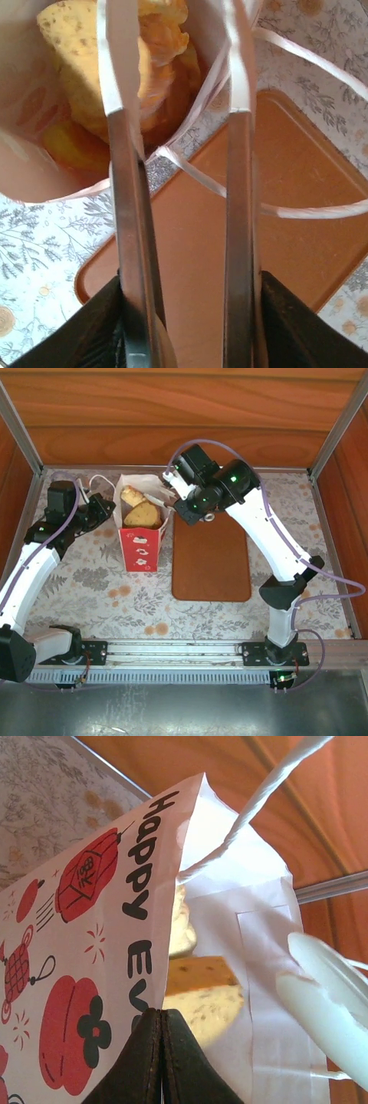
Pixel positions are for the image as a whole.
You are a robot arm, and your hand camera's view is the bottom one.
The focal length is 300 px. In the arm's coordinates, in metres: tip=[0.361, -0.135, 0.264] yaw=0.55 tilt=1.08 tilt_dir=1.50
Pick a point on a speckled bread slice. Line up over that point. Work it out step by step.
Speckled bread slice: at (204, 989)
Going straight down, the gripper lands at: (91, 1022)
Gap right in the image ~ 0.072 m
Gap up in the image ~ 0.018 m
Image right, in the arm's axes = (cos(yaw), sin(yaw)) = (cos(0.55), sin(0.55)) = (0.853, 0.523)
Image up, in the arm's axes = (-sin(yaw), cos(yaw)) = (-0.523, 0.853)
Move = gap right * image right + gap up * image up = 0.072 * (0.853, 0.523) + 0.018 * (-0.523, 0.853) = (0.052, 0.053) m
Goal = tip + move = (0.361, -0.135) + (0.052, 0.053) = (0.413, -0.082) m
Distance to move = sqrt(0.052**2 + 0.053**2) = 0.074 m
Lined up before the move (within 0.02 m)? 0.074 >= 0.02, so no
